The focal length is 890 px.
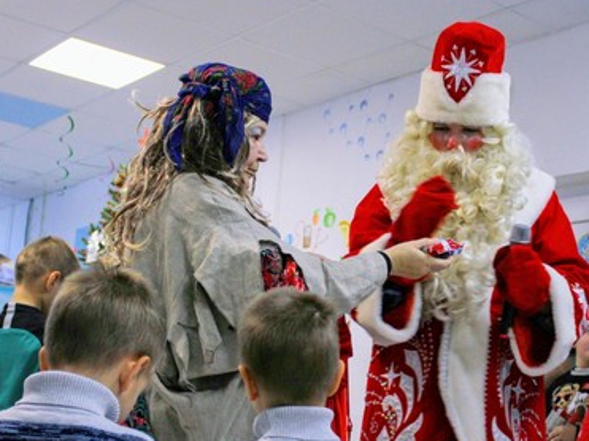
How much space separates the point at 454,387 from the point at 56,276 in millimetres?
1682

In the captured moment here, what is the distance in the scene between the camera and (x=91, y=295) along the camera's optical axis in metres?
1.40

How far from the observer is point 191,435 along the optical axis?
160cm

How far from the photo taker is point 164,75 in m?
5.84

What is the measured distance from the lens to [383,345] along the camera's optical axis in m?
1.88

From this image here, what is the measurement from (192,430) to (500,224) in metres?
0.80

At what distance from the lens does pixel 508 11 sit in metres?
4.42

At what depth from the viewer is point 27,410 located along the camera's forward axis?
1.30m

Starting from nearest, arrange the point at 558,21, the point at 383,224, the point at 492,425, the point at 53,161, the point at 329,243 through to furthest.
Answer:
the point at 492,425 → the point at 383,224 → the point at 558,21 → the point at 329,243 → the point at 53,161

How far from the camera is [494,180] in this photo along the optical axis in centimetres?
192

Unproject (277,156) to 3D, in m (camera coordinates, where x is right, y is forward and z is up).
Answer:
(-0.13, 6.57, 0.47)

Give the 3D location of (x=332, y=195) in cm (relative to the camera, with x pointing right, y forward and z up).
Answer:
(25, 590, 16)

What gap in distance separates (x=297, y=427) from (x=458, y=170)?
790mm

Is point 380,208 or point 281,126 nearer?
point 380,208

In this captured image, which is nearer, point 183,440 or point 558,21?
point 183,440

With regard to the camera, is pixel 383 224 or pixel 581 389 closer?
pixel 383 224

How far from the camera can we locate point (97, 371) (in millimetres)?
1388

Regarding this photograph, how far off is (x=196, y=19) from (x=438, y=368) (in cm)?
343

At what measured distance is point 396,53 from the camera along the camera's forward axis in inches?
202

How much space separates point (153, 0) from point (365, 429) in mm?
3282

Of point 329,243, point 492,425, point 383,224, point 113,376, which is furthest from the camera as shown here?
point 329,243

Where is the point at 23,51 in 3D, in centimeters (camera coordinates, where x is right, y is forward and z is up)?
(-166, 552, 103)

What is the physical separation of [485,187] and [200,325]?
28.1 inches
